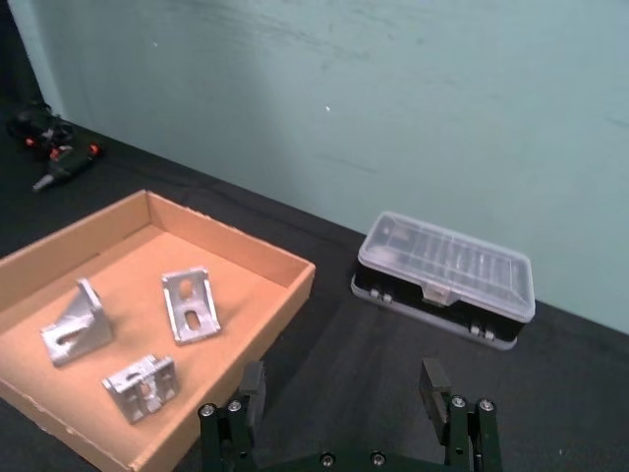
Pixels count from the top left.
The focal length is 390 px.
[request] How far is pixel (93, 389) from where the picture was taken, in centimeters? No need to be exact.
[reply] 26 cm.
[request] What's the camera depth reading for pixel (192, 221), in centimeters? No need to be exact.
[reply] 39 cm.
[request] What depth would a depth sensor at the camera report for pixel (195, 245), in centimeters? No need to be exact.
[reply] 40 cm.
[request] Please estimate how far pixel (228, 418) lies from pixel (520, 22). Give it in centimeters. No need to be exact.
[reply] 58 cm.
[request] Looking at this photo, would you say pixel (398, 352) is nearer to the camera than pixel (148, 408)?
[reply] No.
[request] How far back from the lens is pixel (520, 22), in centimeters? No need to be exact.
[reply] 49 cm.
